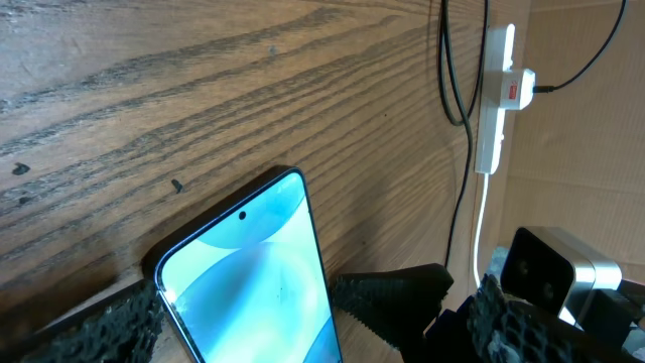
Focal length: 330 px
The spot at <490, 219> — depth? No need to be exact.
Depth: 70 centimetres.
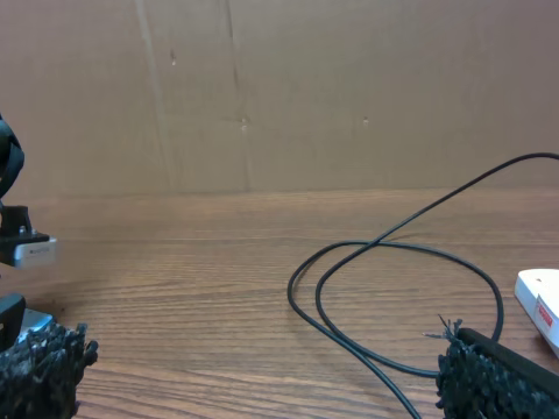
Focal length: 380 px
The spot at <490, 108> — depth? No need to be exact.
Depth: 55 centimetres.
